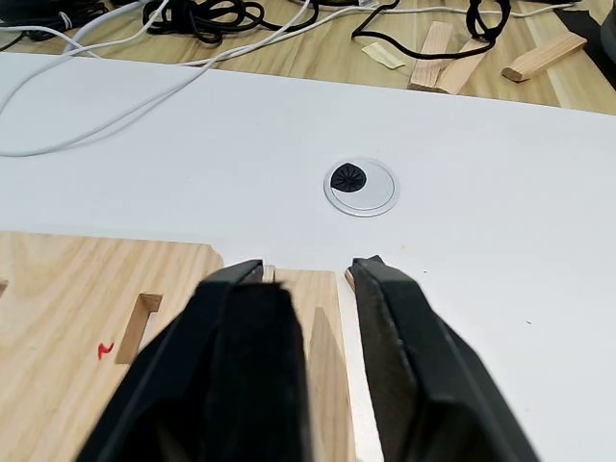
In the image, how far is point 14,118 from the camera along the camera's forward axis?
258 millimetres

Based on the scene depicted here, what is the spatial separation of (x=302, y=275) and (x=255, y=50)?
0.947 ft

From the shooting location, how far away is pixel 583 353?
16.3cm

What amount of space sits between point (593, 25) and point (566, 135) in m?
0.27

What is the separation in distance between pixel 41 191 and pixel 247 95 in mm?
183

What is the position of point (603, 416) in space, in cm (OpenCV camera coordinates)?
(15.4, 8.8, 14.8)

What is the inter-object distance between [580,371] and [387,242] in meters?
0.13

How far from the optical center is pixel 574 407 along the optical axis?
150 mm

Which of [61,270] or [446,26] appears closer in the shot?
[61,270]

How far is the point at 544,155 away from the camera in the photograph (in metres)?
0.24

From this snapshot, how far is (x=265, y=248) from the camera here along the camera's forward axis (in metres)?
0.20

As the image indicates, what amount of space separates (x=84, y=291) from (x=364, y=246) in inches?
6.45

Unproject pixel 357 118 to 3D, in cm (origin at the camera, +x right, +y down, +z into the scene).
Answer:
(4.4, -11.4, 25.8)

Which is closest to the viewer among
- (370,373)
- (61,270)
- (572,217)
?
(370,373)

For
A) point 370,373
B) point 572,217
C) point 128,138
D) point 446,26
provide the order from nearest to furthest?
point 370,373
point 572,217
point 128,138
point 446,26

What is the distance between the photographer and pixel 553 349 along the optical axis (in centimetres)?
16.4

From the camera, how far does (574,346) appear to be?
0.540 feet

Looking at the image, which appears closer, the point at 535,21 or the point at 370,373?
the point at 370,373

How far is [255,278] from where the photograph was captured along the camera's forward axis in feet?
0.30

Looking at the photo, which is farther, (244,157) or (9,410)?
(244,157)

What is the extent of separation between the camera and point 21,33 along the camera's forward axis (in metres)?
0.34

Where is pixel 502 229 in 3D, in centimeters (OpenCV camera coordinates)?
(13.5, -1.3, 20.3)

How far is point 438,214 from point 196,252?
0.17 meters
